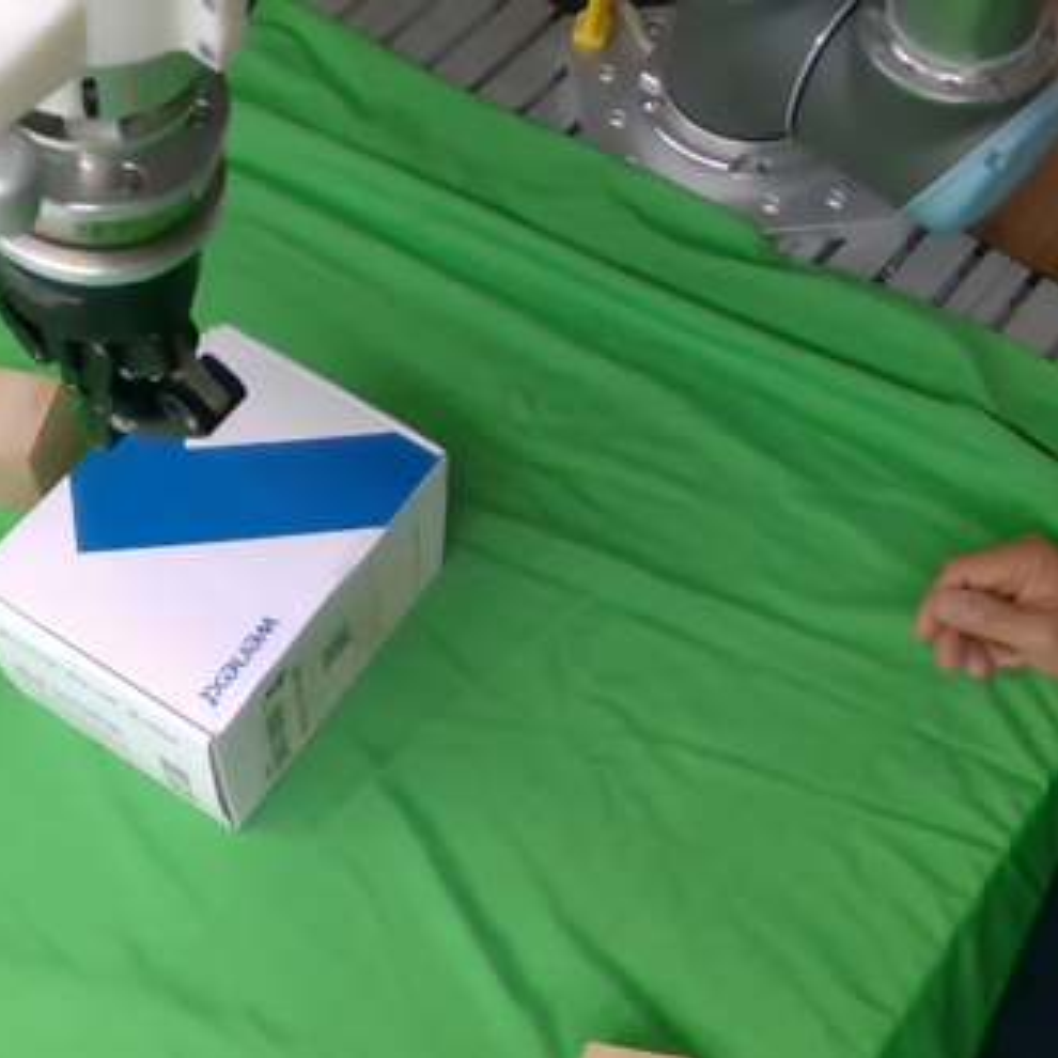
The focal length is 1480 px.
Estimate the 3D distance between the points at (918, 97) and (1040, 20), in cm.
7.4
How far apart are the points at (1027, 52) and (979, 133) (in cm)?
5.3
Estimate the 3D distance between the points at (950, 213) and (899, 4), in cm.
13.1
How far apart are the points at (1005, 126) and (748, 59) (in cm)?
16.6
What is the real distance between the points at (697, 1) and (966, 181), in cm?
20.6
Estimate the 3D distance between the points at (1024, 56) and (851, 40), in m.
0.111
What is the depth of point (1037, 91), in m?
0.838
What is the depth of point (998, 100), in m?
0.831
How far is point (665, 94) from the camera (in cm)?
101.9
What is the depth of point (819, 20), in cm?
89.6
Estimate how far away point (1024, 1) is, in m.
0.774
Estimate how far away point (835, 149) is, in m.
0.923
